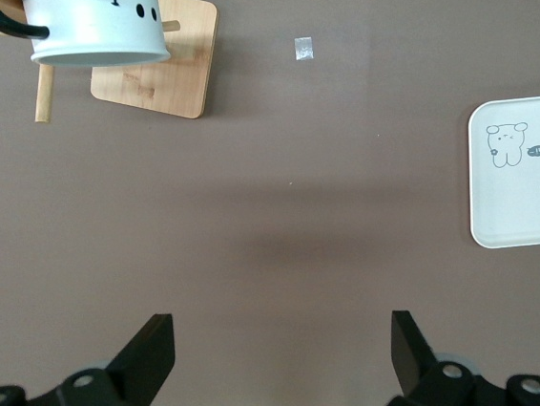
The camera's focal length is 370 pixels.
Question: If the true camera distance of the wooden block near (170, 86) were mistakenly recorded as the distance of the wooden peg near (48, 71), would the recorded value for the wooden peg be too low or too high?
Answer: too high

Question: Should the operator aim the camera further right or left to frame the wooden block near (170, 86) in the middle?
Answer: left

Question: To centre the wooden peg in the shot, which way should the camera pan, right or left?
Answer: left

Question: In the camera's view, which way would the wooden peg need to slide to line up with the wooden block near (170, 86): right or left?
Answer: right

